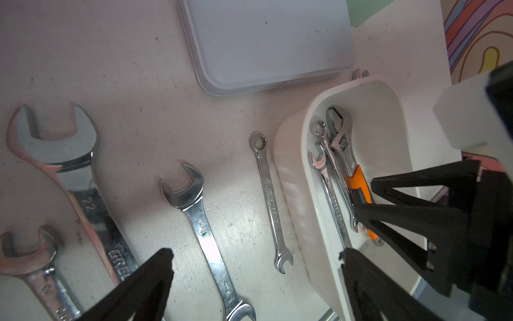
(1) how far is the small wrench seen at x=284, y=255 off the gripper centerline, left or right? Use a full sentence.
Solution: The off-center distance of the small wrench seen at x=284, y=255 from the gripper centerline is 3.2 cm to the right.
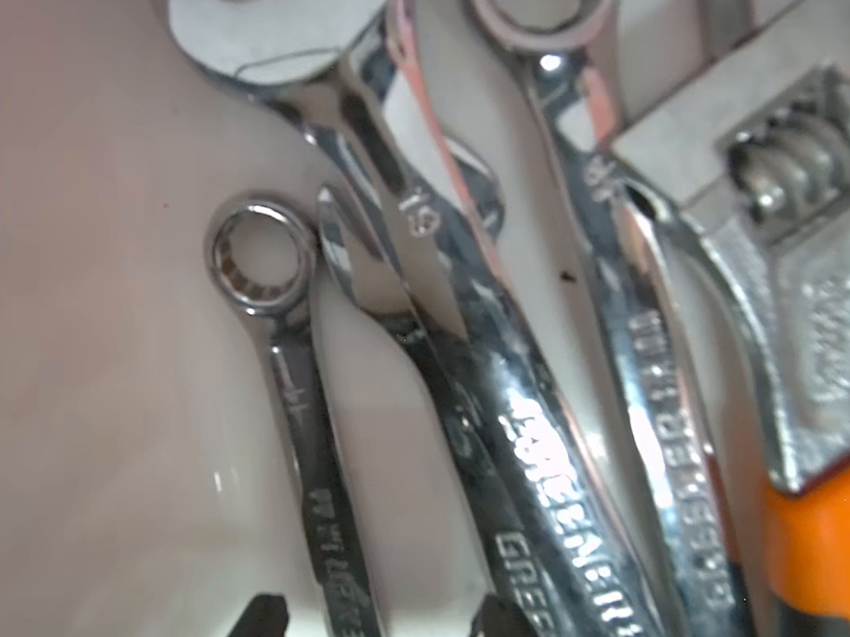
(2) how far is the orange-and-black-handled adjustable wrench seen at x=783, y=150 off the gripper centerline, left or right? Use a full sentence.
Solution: The off-center distance of the orange-and-black-handled adjustable wrench seen at x=783, y=150 from the gripper centerline is 5.2 cm to the right.
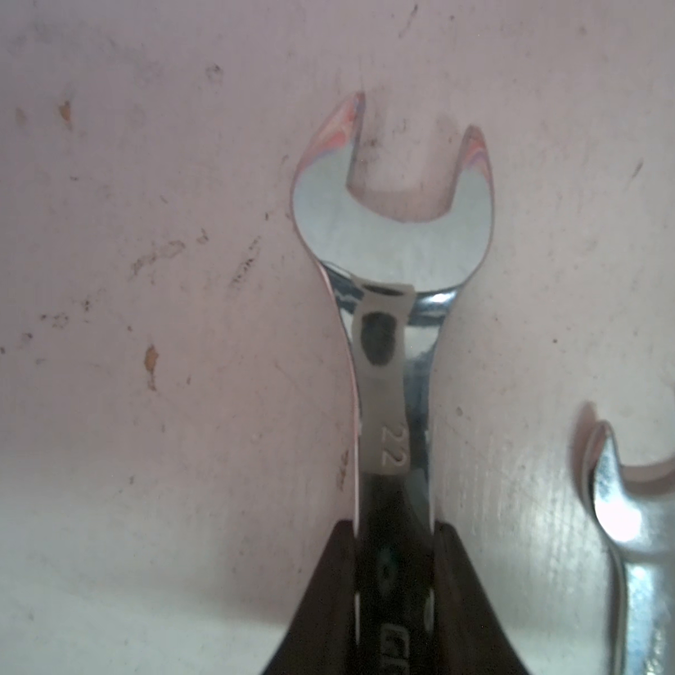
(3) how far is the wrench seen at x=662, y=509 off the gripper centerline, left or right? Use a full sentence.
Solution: The off-center distance of the wrench seen at x=662, y=509 from the gripper centerline is 6.3 cm to the right.
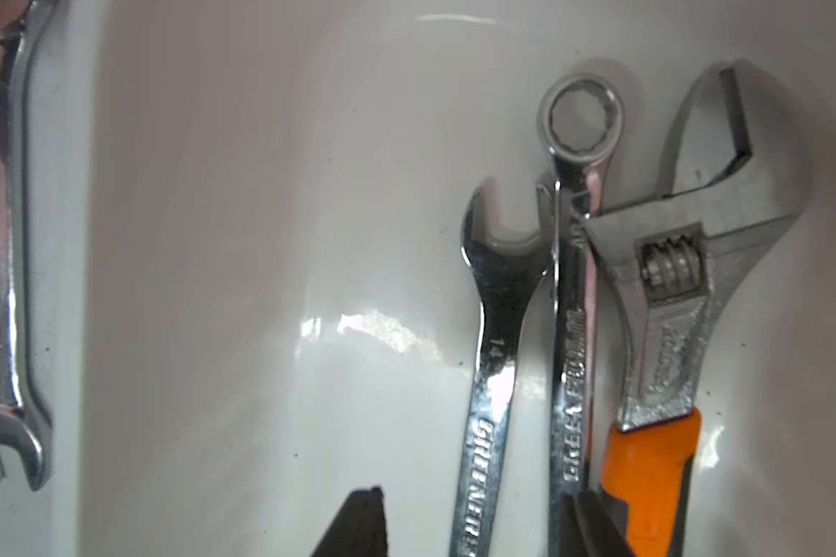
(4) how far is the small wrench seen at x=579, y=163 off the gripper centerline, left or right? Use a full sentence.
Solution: The off-center distance of the small wrench seen at x=579, y=163 from the gripper centerline is 2.5 cm to the right.
